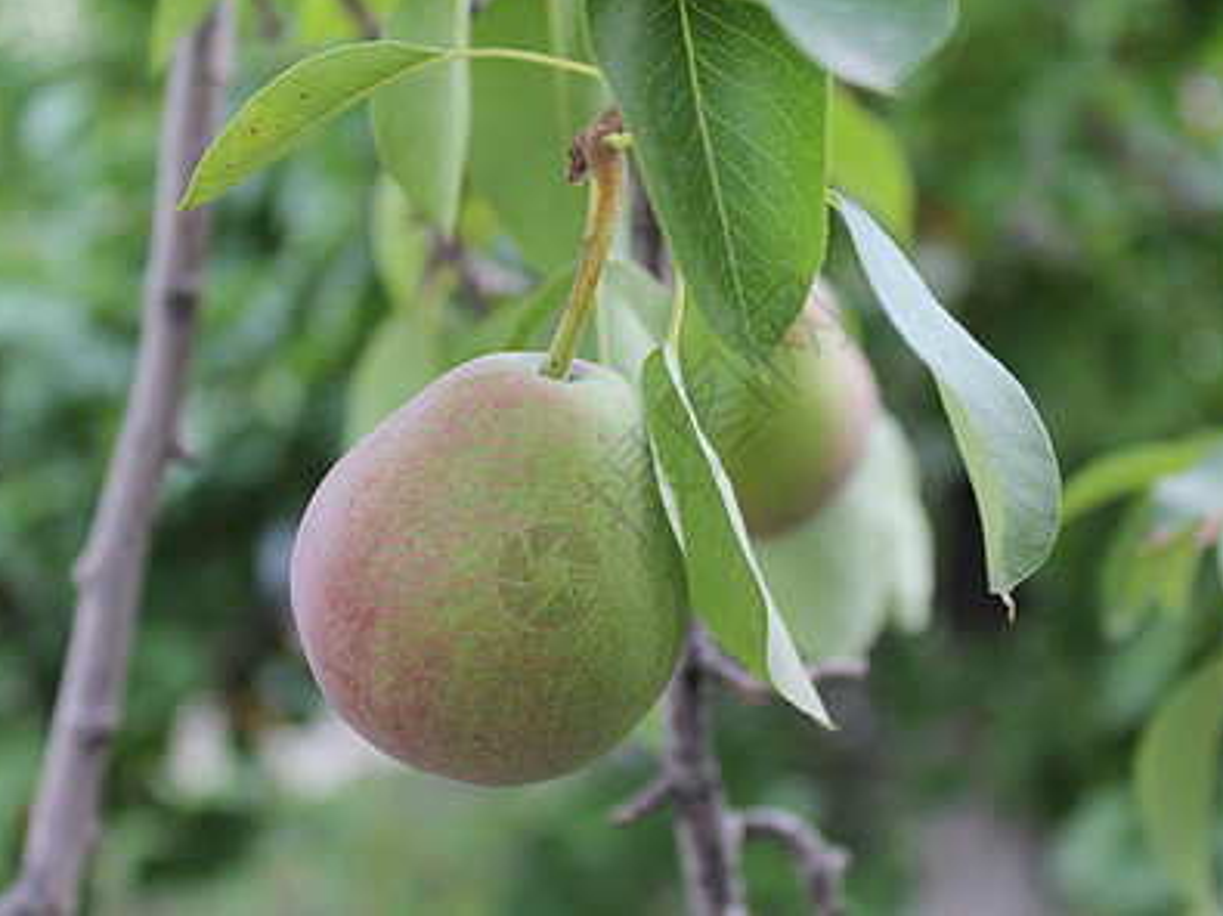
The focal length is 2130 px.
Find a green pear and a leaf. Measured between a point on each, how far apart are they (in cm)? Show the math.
Green pear: at (493, 574), depth ~ 32.4 cm
Leaf: at (973, 413), depth ~ 31.5 cm
Difference in the image plane ~ 7.6 cm
Depth difference = 32.4 - 31.5 = 0.9 cm
Straight-line distance = sqrt(difference in the image plane**2 + depth difference**2) = sqrt(7.6**2 + 0.9**2) = 7.7 cm
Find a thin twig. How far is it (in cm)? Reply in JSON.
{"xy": [763, 691], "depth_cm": 44.3}
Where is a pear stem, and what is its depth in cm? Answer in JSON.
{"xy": [599, 233], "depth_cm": 34.6}
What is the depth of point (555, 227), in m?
0.43
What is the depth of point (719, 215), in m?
0.33
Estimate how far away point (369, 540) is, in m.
0.33
